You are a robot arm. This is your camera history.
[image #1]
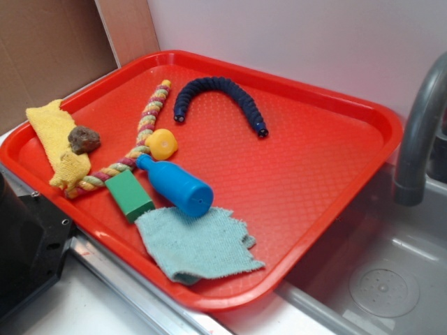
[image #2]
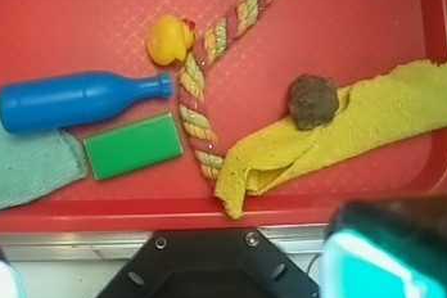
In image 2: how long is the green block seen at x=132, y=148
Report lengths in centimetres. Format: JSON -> {"answer_cm": 6.1}
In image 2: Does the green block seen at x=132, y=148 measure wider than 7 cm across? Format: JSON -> {"answer": false}
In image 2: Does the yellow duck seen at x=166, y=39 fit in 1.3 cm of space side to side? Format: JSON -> {"answer": false}
